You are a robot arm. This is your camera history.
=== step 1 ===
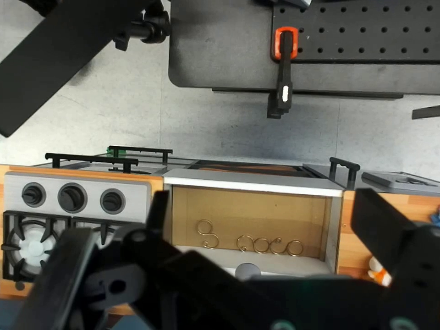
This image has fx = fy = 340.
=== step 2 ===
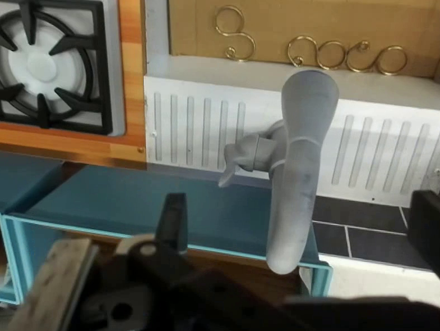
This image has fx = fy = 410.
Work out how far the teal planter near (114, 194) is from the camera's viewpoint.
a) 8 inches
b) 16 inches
b
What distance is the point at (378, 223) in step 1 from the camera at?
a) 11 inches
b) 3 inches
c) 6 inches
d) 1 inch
c
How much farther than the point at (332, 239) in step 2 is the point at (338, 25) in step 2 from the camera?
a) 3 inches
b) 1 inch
a
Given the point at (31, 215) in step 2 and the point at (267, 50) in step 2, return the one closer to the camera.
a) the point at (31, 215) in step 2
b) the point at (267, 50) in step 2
a
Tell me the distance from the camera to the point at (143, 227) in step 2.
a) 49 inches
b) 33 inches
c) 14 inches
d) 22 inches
c
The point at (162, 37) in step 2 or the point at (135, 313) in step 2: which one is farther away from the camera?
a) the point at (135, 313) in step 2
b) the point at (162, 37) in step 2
b
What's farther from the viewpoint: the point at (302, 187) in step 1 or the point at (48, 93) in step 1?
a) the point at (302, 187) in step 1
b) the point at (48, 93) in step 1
a
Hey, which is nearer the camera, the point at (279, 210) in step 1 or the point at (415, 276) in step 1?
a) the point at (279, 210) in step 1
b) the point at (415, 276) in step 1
b
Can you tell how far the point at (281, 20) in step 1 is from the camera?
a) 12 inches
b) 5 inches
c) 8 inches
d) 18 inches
d
